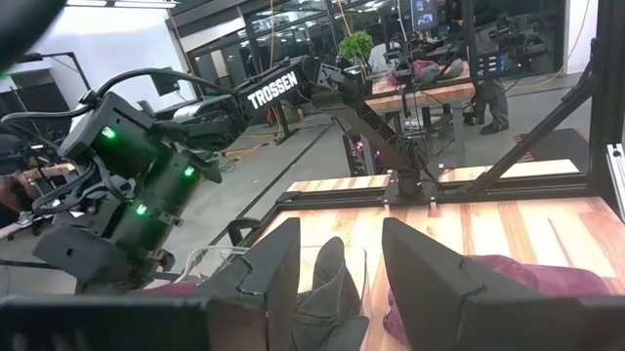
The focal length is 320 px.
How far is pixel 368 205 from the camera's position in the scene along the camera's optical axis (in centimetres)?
81.5

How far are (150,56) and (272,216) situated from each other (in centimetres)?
480.3

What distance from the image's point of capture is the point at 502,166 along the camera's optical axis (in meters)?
0.67

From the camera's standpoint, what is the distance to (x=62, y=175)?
307.7 centimetres

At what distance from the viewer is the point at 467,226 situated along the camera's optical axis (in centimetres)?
63.8

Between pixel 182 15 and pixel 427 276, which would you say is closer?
pixel 427 276

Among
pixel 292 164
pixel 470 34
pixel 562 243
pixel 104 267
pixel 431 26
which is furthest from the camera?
pixel 292 164

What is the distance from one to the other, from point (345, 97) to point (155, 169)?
31.9cm

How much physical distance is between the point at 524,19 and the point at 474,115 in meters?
1.72

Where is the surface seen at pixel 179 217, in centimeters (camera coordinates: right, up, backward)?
(-15.4, -4.5, -35.9)

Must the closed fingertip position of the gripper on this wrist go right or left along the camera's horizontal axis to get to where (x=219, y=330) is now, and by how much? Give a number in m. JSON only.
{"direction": "left", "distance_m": 0.022}

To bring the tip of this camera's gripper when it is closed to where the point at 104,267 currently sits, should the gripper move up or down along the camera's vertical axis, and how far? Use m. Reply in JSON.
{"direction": "down", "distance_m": 0.060}

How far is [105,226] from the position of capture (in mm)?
310

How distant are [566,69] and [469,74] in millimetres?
2914

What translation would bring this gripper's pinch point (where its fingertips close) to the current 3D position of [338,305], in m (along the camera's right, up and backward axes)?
(0.013, -0.104, -0.197)

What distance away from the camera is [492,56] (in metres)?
2.01

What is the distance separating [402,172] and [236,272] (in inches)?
28.14

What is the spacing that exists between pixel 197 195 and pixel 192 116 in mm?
3657

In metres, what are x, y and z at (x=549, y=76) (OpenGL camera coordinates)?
(3.005, 1.309, -4.002)

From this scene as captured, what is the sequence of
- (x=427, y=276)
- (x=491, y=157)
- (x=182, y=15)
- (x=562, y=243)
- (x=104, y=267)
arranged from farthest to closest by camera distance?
(x=182, y=15), (x=491, y=157), (x=562, y=243), (x=104, y=267), (x=427, y=276)

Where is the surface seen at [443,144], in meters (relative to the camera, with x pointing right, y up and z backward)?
(1.167, 0.306, -2.846)

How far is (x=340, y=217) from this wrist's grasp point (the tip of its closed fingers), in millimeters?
701

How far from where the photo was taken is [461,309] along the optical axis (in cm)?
6.0

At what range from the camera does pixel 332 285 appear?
30.1 centimetres

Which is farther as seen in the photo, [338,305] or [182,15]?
[182,15]

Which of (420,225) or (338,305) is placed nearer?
(338,305)

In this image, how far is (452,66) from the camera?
1994 mm
